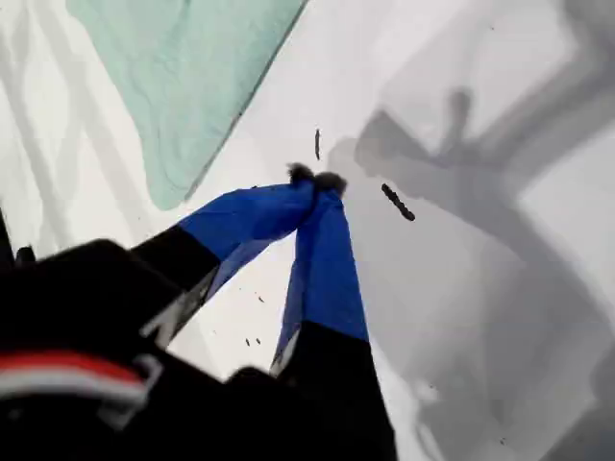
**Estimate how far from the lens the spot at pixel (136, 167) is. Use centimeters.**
30.0

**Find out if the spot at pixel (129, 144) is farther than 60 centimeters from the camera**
Nope.

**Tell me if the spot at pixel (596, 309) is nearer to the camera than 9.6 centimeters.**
Nope.

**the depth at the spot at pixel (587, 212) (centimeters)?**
11.8

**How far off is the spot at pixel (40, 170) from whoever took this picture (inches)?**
18.0

